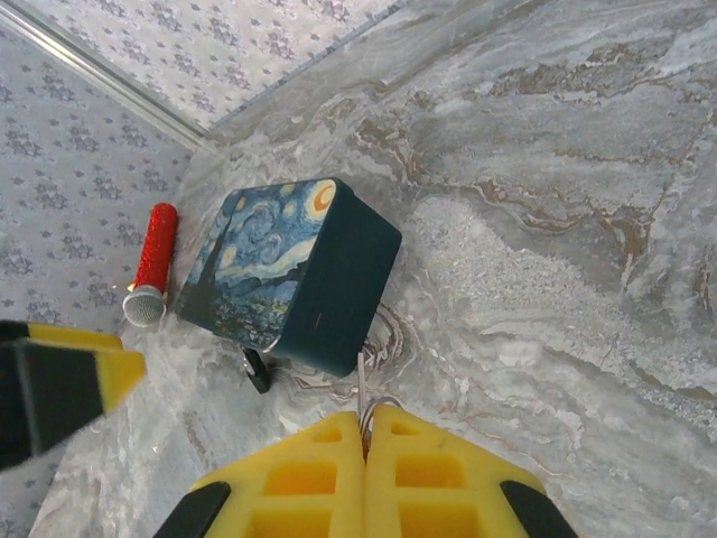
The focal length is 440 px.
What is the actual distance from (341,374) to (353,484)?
0.841ft

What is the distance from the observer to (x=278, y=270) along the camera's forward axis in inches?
11.89

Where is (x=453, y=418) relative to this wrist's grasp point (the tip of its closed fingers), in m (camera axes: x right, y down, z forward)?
(0.053, 0.051, 0.159)

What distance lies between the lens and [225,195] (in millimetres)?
627

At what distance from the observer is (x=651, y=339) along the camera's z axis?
0.203m

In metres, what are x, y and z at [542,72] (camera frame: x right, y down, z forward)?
(0.135, -0.145, 0.320)

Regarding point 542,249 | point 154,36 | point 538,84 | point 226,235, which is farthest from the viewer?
point 154,36

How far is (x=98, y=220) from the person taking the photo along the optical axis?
2.427ft

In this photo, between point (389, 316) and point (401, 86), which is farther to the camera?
point (401, 86)

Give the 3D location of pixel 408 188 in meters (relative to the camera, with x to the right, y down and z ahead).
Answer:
(0.040, -0.067, 0.365)

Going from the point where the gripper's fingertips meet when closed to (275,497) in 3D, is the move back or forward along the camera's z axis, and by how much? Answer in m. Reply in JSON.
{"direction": "back", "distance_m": 0.033}

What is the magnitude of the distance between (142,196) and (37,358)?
65.0cm

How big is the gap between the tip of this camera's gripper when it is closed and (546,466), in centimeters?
15.8

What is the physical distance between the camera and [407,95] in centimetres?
42.6

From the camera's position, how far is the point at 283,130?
0.588m

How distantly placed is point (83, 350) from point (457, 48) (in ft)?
1.264

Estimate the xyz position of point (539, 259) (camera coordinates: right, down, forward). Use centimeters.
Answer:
(10.6, -0.6, 25.9)

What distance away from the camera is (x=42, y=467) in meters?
0.637

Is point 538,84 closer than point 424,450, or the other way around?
point 424,450

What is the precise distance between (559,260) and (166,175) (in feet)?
2.574

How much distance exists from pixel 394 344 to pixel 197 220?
0.466 metres

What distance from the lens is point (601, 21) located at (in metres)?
0.303

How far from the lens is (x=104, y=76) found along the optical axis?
2.474 ft

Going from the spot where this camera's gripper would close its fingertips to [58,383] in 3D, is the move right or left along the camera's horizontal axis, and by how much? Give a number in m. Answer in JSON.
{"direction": "left", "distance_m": 0.159}

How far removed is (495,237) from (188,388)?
0.359 meters

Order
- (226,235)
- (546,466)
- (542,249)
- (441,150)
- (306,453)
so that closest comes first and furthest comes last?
(306,453)
(546,466)
(542,249)
(441,150)
(226,235)

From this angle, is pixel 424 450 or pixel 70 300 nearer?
pixel 424 450
